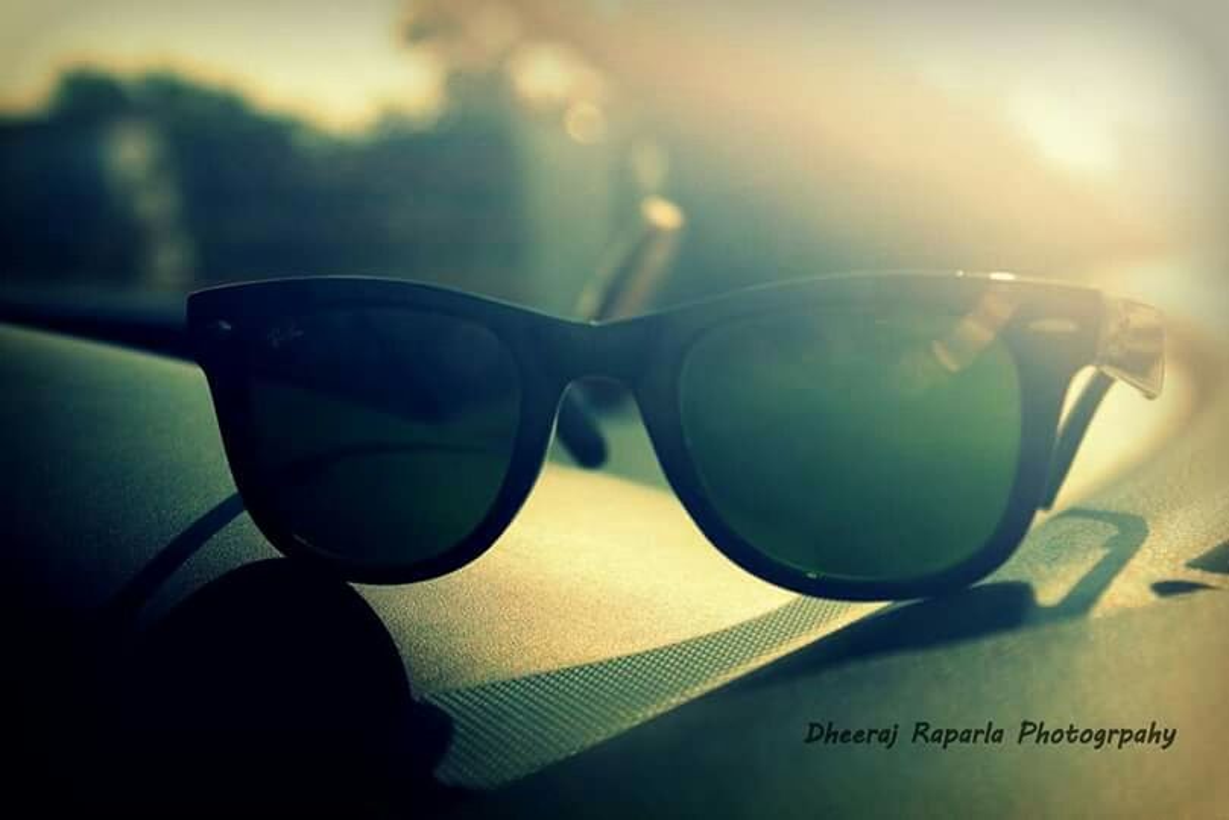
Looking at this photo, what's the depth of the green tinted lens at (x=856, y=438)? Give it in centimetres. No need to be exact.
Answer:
25 centimeters.
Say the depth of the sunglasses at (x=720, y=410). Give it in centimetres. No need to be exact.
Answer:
27 centimeters.
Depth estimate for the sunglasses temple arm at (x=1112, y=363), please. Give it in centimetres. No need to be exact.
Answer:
25 centimeters.
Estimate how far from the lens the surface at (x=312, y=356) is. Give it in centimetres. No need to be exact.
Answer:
27 centimeters.
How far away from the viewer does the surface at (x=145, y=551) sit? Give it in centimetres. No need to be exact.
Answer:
23 centimeters.
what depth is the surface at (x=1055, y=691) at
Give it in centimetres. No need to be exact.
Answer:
20 centimeters.
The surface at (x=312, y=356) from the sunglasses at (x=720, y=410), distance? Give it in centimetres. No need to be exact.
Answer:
7 centimeters.
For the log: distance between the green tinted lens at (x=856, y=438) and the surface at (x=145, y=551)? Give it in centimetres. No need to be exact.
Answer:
11 centimeters.
